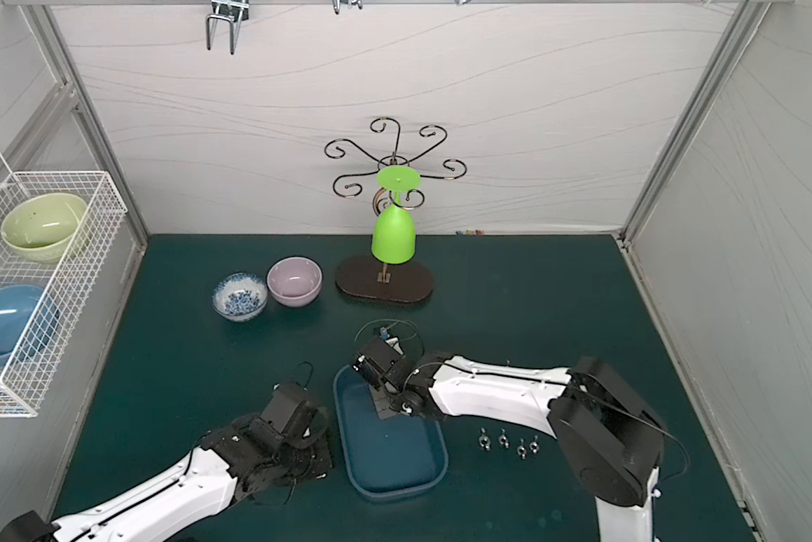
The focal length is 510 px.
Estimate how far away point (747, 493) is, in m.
0.906
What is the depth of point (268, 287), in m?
1.060
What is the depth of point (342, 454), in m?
0.833
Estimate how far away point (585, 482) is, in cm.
52.9
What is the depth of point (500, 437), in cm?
91.0
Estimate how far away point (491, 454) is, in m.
0.883
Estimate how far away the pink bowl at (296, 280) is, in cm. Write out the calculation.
Edge pixels: (267, 280), (324, 280)
True span ≈ 11.9 cm
Span in the image = 324 - 267 = 57 px
Distance = focal length × true span / span in the image = 510 × 11.9 / 57 = 106.5 cm
